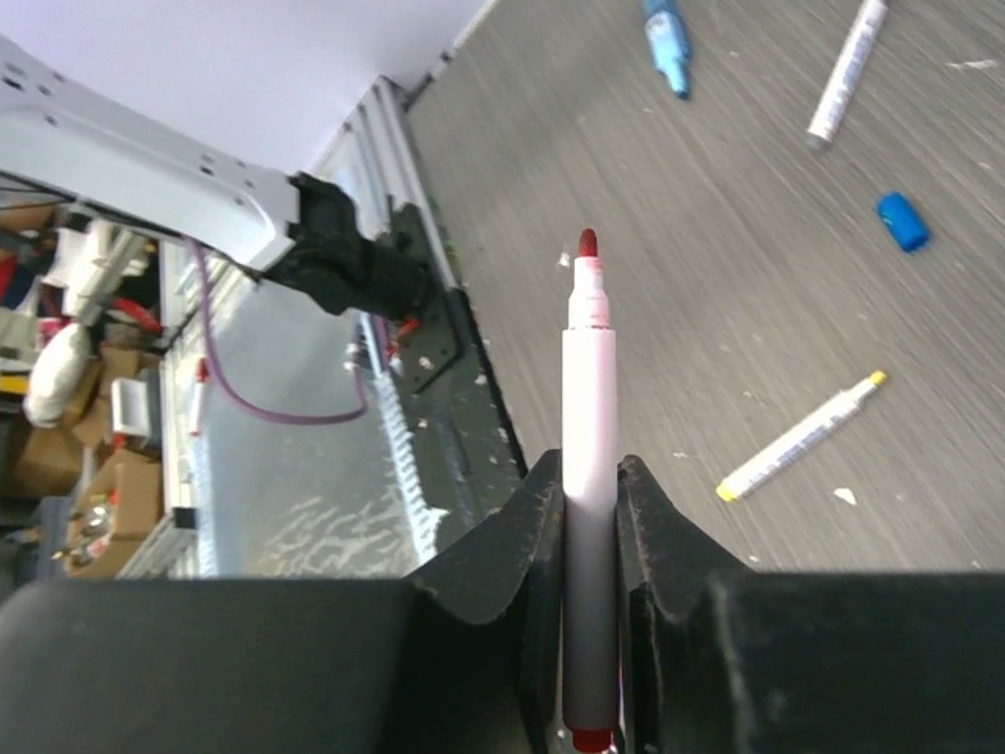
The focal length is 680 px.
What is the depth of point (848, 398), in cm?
36.1
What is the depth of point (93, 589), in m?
0.03
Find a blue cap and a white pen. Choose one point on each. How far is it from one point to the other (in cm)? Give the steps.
Blue cap: pixel (908, 231), depth ≈ 35.1 cm
White pen: pixel (589, 658), depth ≈ 10.9 cm
Difference across the image ≈ 20.3 cm
Depth difference = 35.1 − 10.9 = 24.2 cm
Distance = √(difference across the image² + depth difference²) = √(20.3² + 24.2²) = 31.6 cm
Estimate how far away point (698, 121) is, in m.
0.47
